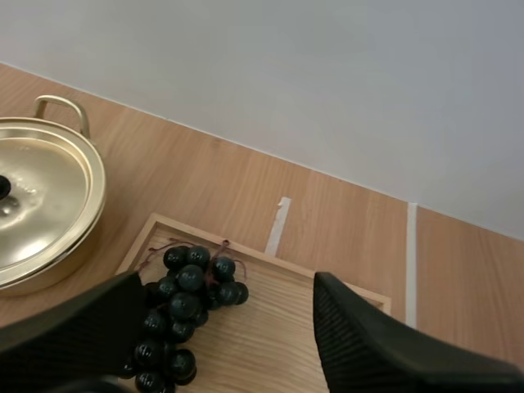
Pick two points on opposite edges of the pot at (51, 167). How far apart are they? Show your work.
Physical span ≈ 17.6 cm
Opposite edges: (52, 96), (52, 283)
Span in the image = 283 - 96 = 187 px
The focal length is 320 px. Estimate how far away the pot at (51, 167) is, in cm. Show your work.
Depth = focal length * physical span / span in the image = 320 * 17.6 / 187 = 30.1 cm
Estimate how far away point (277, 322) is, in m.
0.304
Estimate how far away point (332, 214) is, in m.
0.394
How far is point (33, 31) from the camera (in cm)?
37.5
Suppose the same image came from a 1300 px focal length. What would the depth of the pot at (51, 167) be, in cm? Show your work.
Depth = focal length * physical span / span in the image = 1300 * 17.6 / 187 = 122.4 cm
